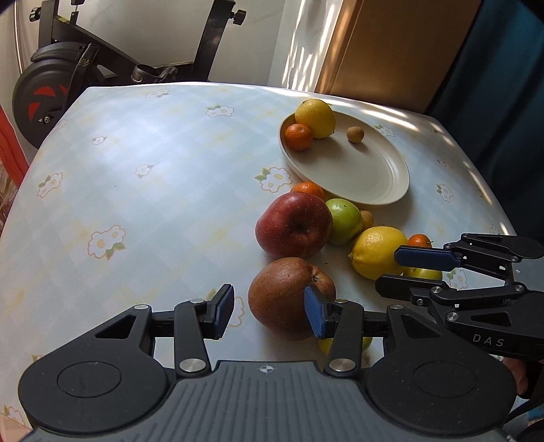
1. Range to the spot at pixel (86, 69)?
The spot at pixel (86, 69) lies at roughly 0.522 meters from the camera.
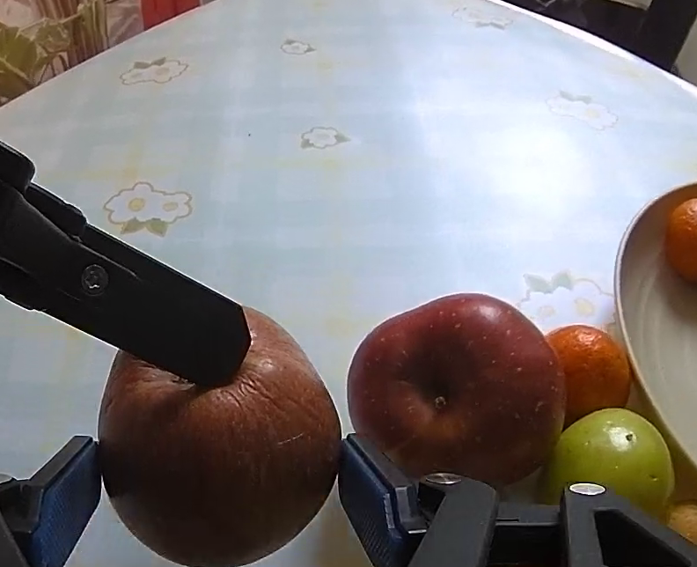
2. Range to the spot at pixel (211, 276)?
The spot at pixel (211, 276) lies at roughly 0.285 meters from the camera.
